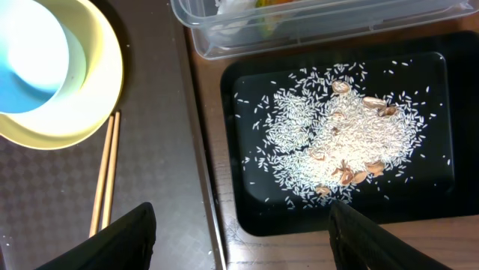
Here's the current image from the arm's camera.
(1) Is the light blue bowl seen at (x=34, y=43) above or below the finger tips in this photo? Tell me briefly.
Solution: In the photo, the light blue bowl seen at (x=34, y=43) is above the finger tips.
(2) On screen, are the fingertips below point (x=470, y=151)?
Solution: Yes.
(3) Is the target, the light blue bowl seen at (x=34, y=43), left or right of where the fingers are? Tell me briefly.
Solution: I'm going with left.
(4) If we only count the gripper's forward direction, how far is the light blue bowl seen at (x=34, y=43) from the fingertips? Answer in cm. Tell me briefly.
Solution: Around 23.6 centimetres forward.
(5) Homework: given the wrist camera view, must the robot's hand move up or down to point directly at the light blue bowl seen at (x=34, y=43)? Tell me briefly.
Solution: Up, as the camera sees it.
